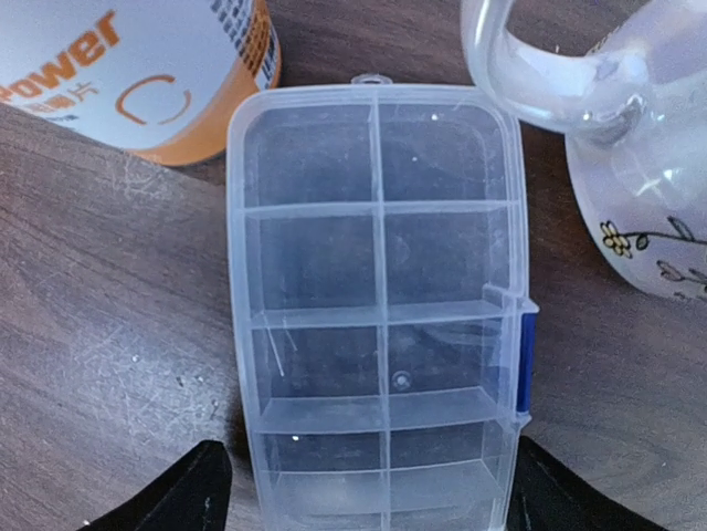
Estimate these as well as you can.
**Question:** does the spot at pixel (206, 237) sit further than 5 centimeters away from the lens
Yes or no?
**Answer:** Yes

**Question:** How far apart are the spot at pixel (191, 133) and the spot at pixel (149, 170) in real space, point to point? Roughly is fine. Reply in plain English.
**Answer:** Best guess: 3 centimeters.

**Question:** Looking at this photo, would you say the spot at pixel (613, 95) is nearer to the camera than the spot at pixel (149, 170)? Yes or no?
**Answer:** Yes

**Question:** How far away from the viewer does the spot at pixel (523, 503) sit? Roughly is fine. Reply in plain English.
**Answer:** The depth is 8 centimeters.

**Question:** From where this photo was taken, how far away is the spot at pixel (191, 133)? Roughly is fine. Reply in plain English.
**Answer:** Maybe 7 centimeters.

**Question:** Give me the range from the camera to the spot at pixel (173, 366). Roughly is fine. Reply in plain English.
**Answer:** The depth is 10 centimeters.

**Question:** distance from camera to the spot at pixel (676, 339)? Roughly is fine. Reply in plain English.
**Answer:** I'd say 10 centimeters.

